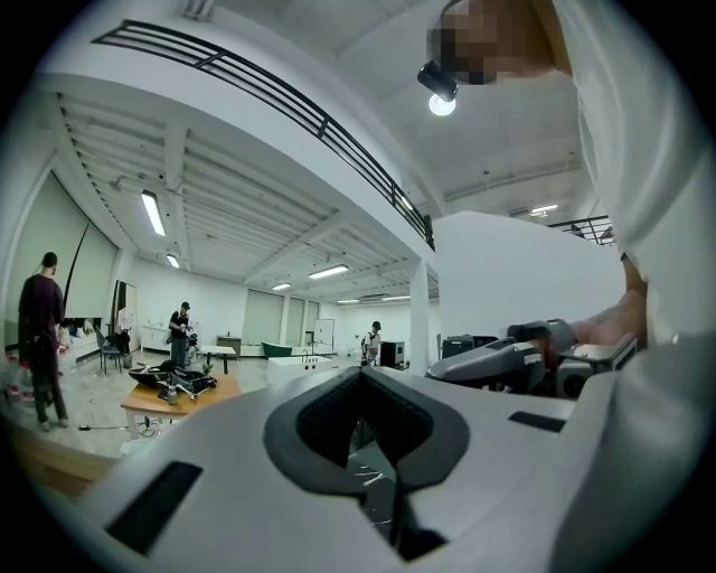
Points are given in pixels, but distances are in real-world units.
the spot at (345, 226) to the spot at (342, 338) straight line = 5.9m
distance from the spot at (299, 182) to the spot at (203, 272) = 5.6m
range the spot at (452, 242) to the spot at (215, 213) = 4.6m
the spot at (203, 272) camera distance = 4.5m
distance from camera to the spot at (228, 348) = 3.2m
